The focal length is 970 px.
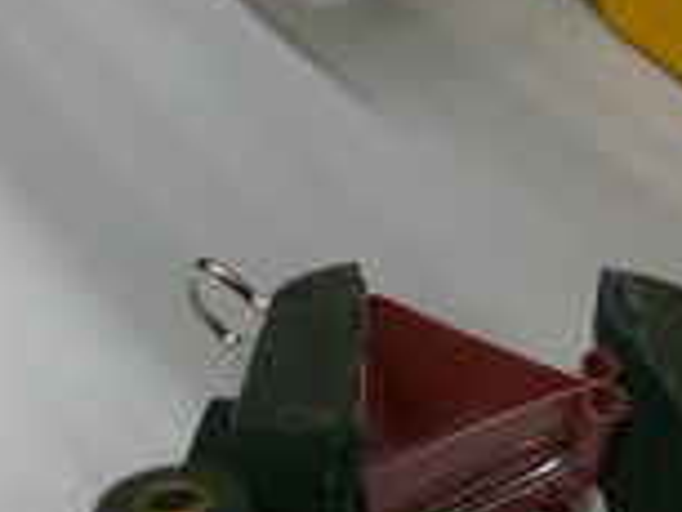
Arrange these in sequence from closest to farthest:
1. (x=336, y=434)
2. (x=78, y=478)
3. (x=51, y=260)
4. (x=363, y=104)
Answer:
(x=336, y=434) < (x=78, y=478) < (x=51, y=260) < (x=363, y=104)

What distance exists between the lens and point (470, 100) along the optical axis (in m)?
0.198

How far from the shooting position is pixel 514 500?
0.093 metres

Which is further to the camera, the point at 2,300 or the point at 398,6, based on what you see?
the point at 398,6

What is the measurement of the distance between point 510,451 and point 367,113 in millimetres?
112

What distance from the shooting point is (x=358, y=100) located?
0.194 meters

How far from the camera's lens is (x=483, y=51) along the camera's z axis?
208 millimetres

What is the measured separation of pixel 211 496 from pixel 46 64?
0.141 m

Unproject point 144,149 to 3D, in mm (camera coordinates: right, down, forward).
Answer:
(-35, -19, 180)

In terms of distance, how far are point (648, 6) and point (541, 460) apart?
0.142 metres

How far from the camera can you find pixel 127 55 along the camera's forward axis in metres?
0.194

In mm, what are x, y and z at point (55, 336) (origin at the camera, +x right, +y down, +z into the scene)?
(-44, 13, 154)

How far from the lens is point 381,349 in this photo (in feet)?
0.367

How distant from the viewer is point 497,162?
0.618 feet

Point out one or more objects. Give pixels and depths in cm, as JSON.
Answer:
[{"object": "dark red binder clip", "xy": [470, 429], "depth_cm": 8.8}]

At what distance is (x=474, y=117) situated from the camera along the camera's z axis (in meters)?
0.195

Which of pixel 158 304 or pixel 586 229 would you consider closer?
pixel 158 304

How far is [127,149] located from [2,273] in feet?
0.111
